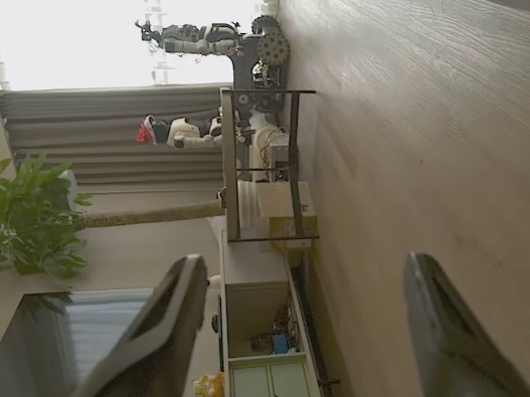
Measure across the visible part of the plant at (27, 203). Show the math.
Actual size ≈ 85.8 cm
Edge pixels: (25, 273), (29, 156)
Size in the image = sqrt((29 - 25)^2 + (273 - 156)^2) = 117 px
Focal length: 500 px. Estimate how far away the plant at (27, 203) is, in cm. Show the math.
Distance from the camera = focal length * actual size / size in the image = 500 * 85.8 / 117 = 366.7 cm
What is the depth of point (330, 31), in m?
2.082
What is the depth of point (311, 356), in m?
2.037
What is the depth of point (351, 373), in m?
2.064
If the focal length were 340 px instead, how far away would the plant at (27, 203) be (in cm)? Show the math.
Distance from the camera = focal length * actual size / size in the image = 340 * 85.8 / 117 = 249.3 cm
